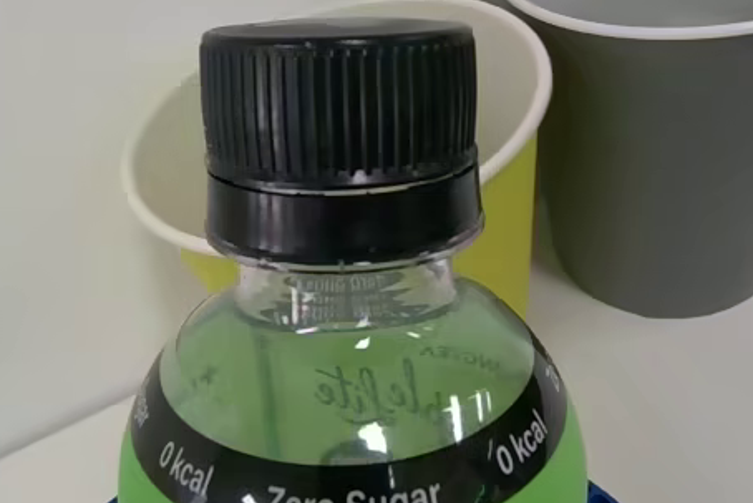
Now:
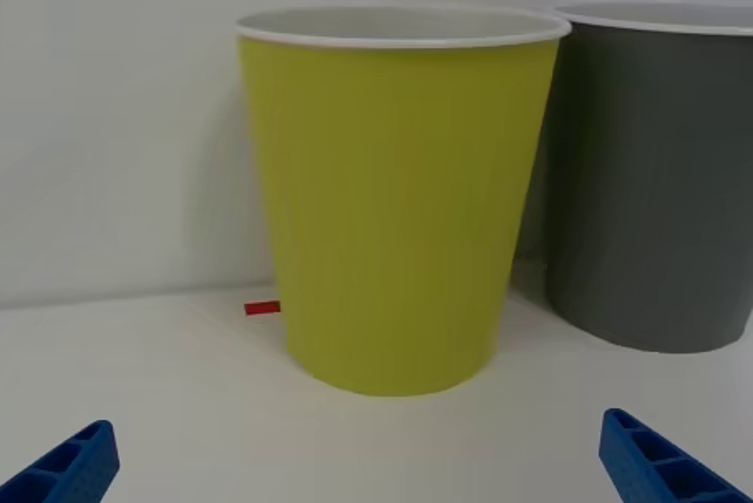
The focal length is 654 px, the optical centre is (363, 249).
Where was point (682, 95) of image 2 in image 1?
[699, 100]
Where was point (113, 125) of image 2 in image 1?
[35, 260]
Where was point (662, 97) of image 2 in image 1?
[674, 104]
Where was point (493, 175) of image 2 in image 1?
[496, 275]
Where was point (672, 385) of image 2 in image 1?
[719, 366]
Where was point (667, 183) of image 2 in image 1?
[689, 182]
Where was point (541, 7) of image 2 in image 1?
out of view
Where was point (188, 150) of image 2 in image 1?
[129, 250]
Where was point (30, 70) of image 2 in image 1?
out of view
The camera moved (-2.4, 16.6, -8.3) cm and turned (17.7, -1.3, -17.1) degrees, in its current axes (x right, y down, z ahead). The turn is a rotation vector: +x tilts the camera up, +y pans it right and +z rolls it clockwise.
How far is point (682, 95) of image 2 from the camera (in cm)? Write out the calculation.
In image 1: (699, 100)
Lens distortion: small
Without the rotation = (699, 100) rotated by (-17.7, 1.3, 17.1) degrees = (718, 410)
Parallax in y = 410 - 95 = 315 px
Pixels from centre = 410 - 249 = 161 px
Depth = (focal length × move down - pixels from centre × move ahead) / parallax = (654 × 16.6 - 161 × (-8.3)) / 315 = (10856.4 - (-1336.3)) / 315 = 12192.7 / 315 = 38.7 cm
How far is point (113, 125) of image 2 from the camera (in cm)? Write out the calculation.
In image 1: (35, 260)
Lens distortion: small
Without the rotation = (35, 260) rotated by (-17.7, 1.3, 17.1) degrees = (25, 365)
Parallax in y = 365 - 125 = 240 px
Pixels from centre = 365 - 249 = 116 px
Depth = (focal length × move down - pixels from centre × move ahead) / parallax = (654 × 16.6 - 116 × (-8.3)) / 240 = (10856.4 - (-962.8)) / 240 = 11819.2 / 240 = 49.2 cm
